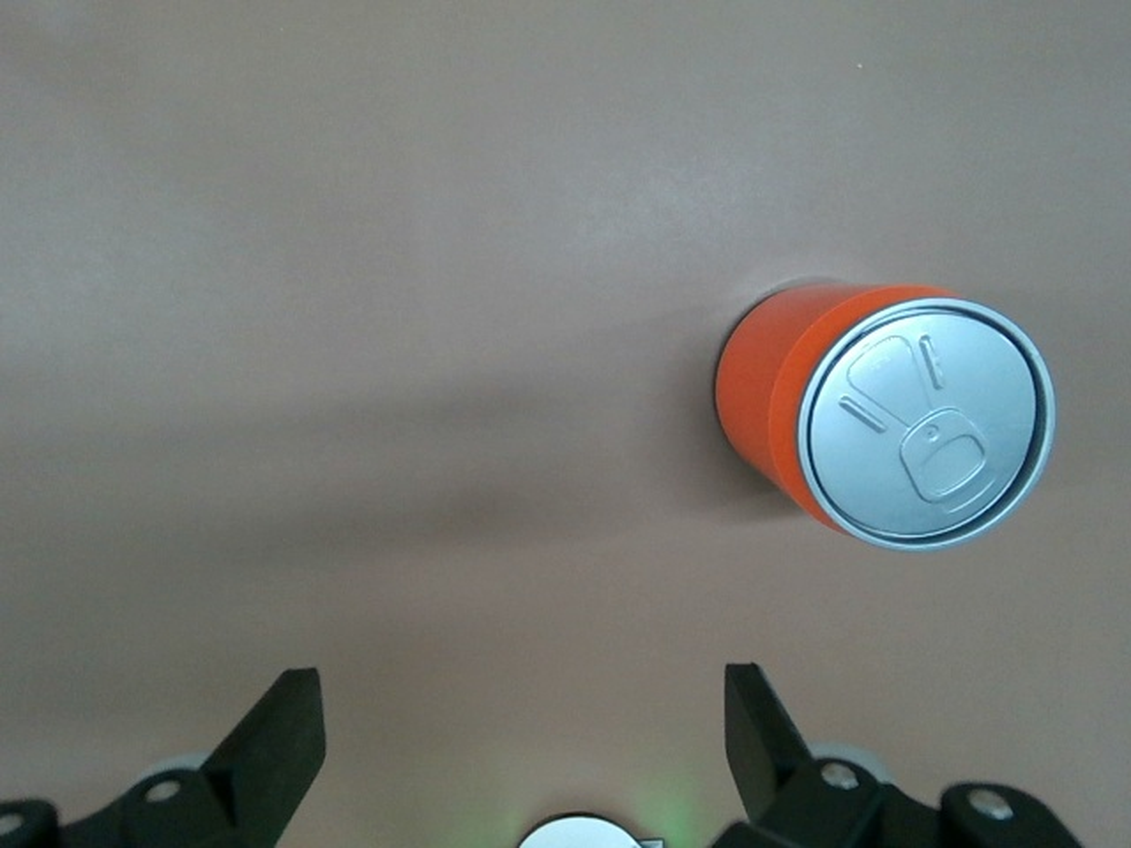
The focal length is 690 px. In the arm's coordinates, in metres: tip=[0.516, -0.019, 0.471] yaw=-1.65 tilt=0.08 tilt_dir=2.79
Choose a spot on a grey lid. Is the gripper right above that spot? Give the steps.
Grey lid: at (925, 428)
Going straight down, the gripper lands at: (563, 396)
Gap right in the picture ≈ 0.238 m
Gap up in the picture ≈ 0.003 m
Picture right, in the arm's axes = (cos(yaw), sin(yaw)) = (cos(-1.65), sin(-1.65)) = (-0.079, -0.997)
Picture up, in the arm's axes = (-sin(yaw), cos(yaw)) = (0.997, -0.079)
Move = gap right × picture right + gap up × picture up = 0.238 × (-0.079, -0.997) + 0.003 × (0.997, -0.079) = (-0.016, -0.238) m
Target = tip + move = (0.516, -0.019) + (-0.016, -0.238) = (0.500, -0.257) m
Length of the move = √((-0.016)² + (-0.238)²) = 0.239 m
Lined up (within 0.02 m)? 0.239 ≥ 0.02, so no
